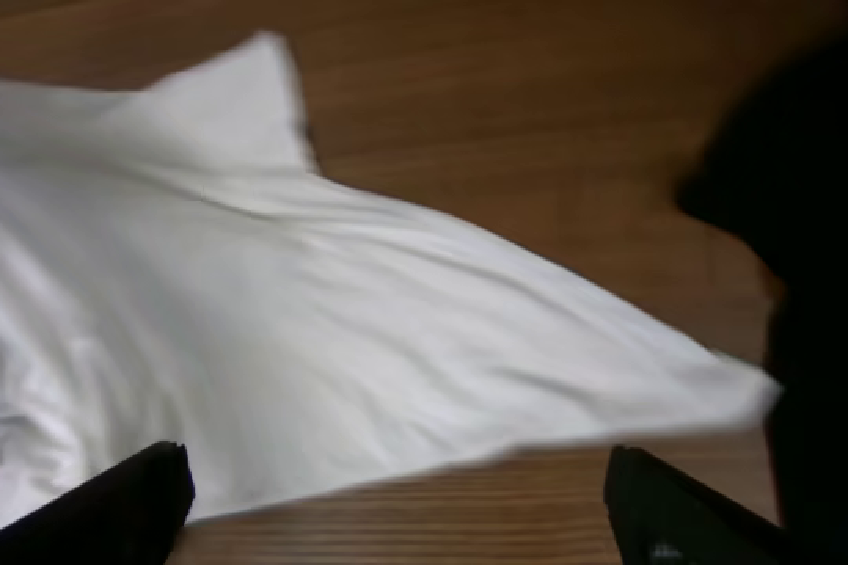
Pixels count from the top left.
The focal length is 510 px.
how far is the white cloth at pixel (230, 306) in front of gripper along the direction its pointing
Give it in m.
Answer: Approximately 0.342 metres.
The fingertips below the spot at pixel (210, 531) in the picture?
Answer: No.
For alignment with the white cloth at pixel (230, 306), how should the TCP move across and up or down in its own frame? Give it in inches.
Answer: It's 6.1 inches to the left and 5.7 inches down in the gripper's frame.
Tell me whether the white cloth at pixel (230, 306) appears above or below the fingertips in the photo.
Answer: The white cloth at pixel (230, 306) appears above the fingertips in the photo.
